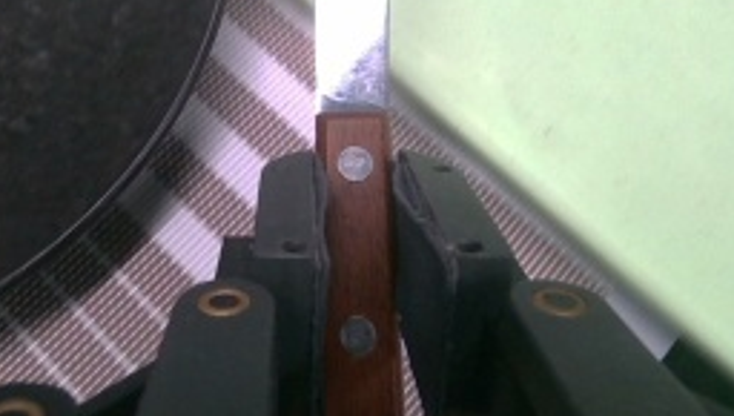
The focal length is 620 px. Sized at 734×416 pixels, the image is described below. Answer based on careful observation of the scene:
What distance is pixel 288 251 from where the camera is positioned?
0.075 metres

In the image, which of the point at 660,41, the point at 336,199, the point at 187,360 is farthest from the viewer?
the point at 660,41

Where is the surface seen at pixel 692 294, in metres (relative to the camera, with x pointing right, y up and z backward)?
(0.078, -0.021, -0.162)

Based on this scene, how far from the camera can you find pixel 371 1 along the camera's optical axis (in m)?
0.099

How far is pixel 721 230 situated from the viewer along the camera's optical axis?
0.167 metres

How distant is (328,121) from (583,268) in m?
0.093

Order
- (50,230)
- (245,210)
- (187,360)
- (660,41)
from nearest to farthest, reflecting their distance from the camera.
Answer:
(187,360)
(50,230)
(245,210)
(660,41)

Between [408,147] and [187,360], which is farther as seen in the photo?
[408,147]

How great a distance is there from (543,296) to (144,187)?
0.112 meters

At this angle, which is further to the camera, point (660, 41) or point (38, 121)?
point (660, 41)

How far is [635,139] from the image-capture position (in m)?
0.170

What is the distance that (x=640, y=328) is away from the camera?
15.9 cm

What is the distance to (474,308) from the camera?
0.245ft

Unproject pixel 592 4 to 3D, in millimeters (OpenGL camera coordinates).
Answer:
(62, 57, -178)

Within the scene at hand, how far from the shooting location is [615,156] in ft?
0.552

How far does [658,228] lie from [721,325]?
1.04 inches

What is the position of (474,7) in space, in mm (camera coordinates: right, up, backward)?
(29, 56, -174)

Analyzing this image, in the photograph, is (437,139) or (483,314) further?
(437,139)

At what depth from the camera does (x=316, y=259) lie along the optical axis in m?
0.074

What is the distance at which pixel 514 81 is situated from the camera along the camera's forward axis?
0.170 metres

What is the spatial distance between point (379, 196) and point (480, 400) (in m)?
0.031

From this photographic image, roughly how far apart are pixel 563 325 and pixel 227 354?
0.114 feet
